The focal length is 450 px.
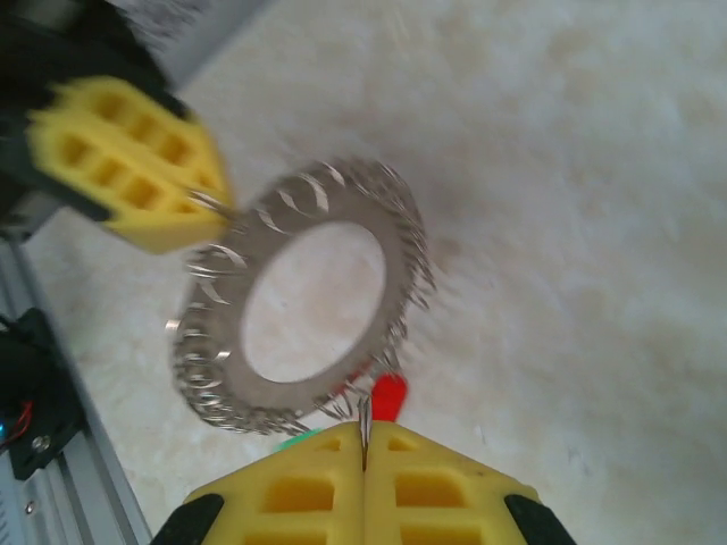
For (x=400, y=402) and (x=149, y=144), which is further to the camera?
(x=400, y=402)

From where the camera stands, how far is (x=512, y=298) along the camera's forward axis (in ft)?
0.928

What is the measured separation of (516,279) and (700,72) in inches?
7.89

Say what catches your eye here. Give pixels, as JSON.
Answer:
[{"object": "keyring", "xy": [298, 304]}]

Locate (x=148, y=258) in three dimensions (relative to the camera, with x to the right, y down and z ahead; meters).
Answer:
(-0.226, -0.020, 0.466)

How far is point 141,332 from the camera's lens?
410mm

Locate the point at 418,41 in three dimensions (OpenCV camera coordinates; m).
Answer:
(0.057, -0.246, 0.463)

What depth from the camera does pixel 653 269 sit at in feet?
0.840

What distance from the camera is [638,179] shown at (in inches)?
11.32

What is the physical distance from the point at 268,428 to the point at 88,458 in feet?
0.797

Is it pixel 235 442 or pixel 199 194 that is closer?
pixel 199 194

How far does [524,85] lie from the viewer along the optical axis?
14.59 inches

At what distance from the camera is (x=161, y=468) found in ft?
1.069

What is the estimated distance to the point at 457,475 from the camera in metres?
0.070

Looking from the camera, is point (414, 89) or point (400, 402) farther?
point (414, 89)

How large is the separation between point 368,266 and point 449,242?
6.3 centimetres

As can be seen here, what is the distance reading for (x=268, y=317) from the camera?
1.171 feet

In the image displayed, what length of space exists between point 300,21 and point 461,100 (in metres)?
0.330
